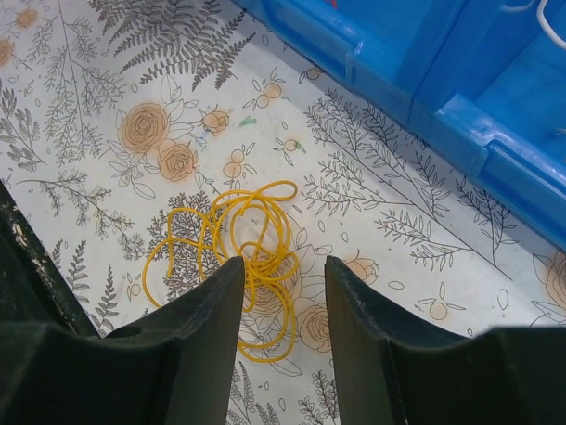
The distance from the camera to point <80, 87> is 11.5 inches.
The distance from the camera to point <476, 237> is 7.8 inches.
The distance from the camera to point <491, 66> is 7.1 inches.
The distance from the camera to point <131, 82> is 11.0 inches.
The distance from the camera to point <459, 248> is 7.9 inches.
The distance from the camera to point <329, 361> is 8.0 inches.
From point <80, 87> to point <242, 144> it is 6.0 inches.
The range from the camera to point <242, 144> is 9.7 inches.
